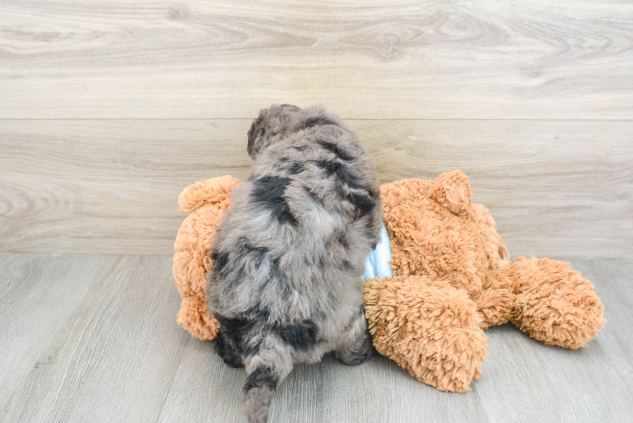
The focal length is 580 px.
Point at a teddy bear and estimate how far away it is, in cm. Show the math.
Pixel: (422, 280)
Endpoints: (176, 238), (599, 309)
Span in pixels = √((599 - 176)² + (309 - 238)²) = 429 px
Physical span ≈ 43.0 cm
Distance from the camera = focal length · physical span / span in pixels = 580 · 43.0 / 429 = 58.1 cm
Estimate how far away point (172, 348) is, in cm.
60.4
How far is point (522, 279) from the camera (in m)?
0.603
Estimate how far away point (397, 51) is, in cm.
65.2
